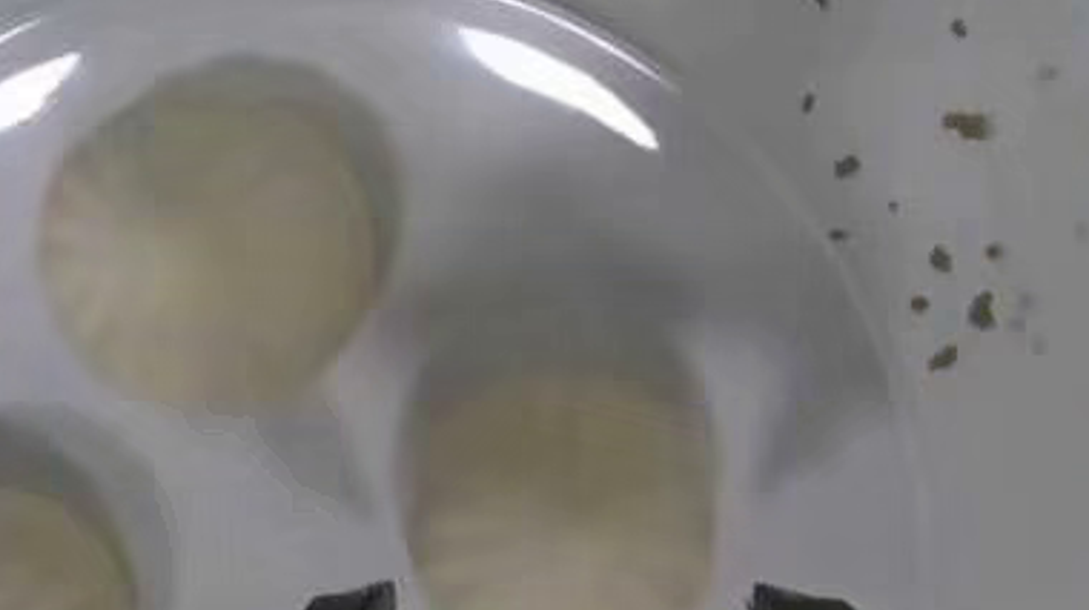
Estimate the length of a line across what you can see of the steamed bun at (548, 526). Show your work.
Real size ≈ 8.4 cm
Endpoints: (408, 526), (712, 526)
Apparent size = 712 − 408 = 304 px
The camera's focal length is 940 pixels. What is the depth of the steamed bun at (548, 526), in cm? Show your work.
Depth = focal length × real size ÷ apparent size = 940 × 8.4 ÷ 304 = 26.0 cm
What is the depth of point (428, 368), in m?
0.255
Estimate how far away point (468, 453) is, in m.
0.255
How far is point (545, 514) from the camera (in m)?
0.257
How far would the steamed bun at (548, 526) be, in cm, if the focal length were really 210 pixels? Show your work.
Depth = focal length × real size ÷ apparent size = 210 × 8.4 ÷ 304 = 5.8 cm
